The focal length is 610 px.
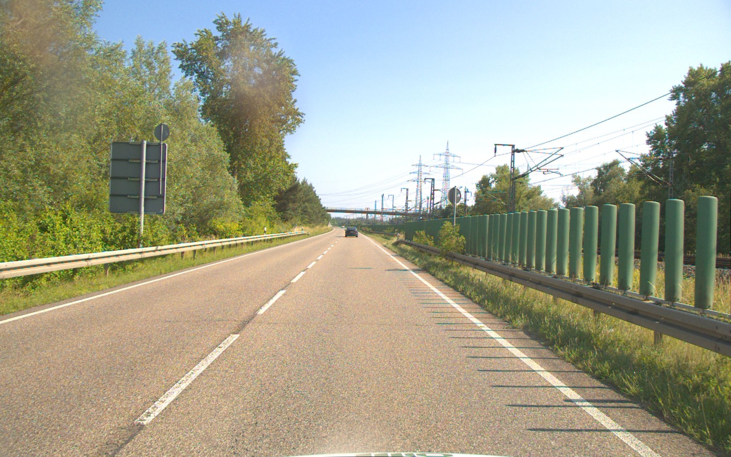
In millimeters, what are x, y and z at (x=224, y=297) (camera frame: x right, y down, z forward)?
(-3154, 1483, 13174)

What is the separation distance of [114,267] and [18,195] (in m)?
3.32

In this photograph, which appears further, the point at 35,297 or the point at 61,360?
the point at 35,297

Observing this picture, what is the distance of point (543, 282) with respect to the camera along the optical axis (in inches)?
463

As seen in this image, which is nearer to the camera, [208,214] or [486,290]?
[486,290]

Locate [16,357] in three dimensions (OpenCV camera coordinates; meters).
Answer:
(-4.12, 1.46, 7.15)

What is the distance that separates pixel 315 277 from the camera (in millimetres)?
18405

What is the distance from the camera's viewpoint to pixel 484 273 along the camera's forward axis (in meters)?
17.9

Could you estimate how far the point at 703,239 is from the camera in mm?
6874

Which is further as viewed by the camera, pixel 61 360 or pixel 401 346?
pixel 401 346

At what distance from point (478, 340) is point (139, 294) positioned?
8314 mm

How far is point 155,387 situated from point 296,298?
7.37 metres

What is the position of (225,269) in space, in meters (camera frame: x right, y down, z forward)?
(-5.13, 1.50, 21.71)

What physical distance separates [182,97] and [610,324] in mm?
36013

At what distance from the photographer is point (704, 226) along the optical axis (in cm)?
687

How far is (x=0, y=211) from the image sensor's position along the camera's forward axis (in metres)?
15.2

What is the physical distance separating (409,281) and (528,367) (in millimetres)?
10673

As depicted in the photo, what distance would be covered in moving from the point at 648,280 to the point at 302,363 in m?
4.68

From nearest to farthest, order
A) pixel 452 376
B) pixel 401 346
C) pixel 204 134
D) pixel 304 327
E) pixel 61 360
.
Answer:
pixel 452 376
pixel 61 360
pixel 401 346
pixel 304 327
pixel 204 134

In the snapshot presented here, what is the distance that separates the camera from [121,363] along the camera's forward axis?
6715 mm

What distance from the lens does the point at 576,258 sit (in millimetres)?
10856

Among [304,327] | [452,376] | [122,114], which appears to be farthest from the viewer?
[122,114]

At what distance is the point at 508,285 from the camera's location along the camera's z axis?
1478 cm
